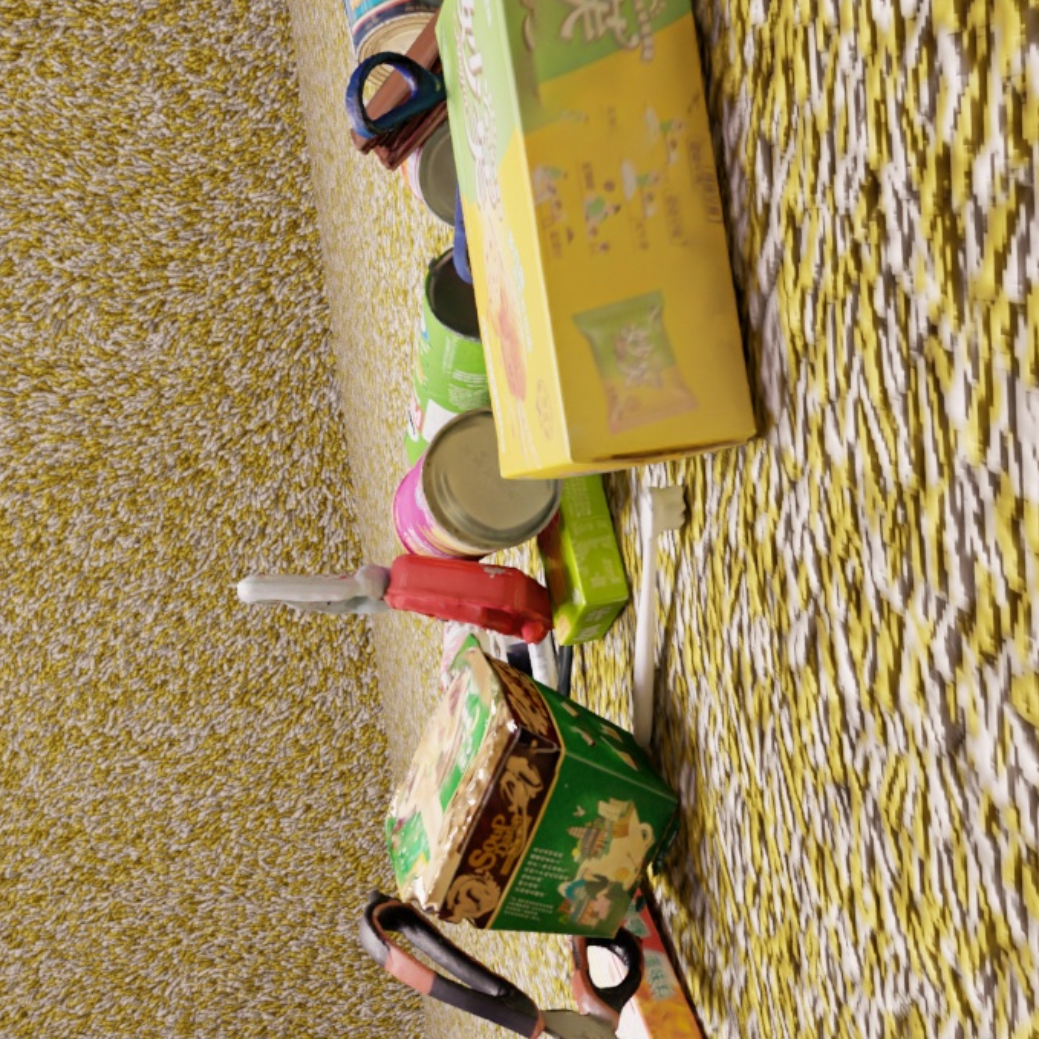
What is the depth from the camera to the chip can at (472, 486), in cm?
76.6
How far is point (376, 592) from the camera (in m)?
0.789
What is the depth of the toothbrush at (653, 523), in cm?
63.8
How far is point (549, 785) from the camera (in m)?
0.639
